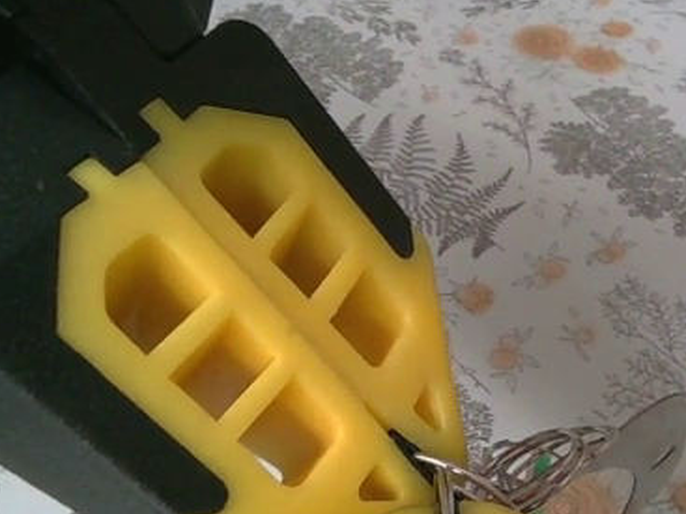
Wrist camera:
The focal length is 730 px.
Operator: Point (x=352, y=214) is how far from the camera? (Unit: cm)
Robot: 9.9 centimetres
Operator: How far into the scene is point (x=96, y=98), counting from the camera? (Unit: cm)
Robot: 8.2 centimetres
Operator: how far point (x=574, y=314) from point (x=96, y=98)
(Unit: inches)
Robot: 12.3 inches
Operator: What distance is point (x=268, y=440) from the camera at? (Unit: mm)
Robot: 92 millimetres
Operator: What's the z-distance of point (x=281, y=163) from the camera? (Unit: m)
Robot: 0.095 metres
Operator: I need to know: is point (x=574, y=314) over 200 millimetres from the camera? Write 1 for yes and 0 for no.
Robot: 1
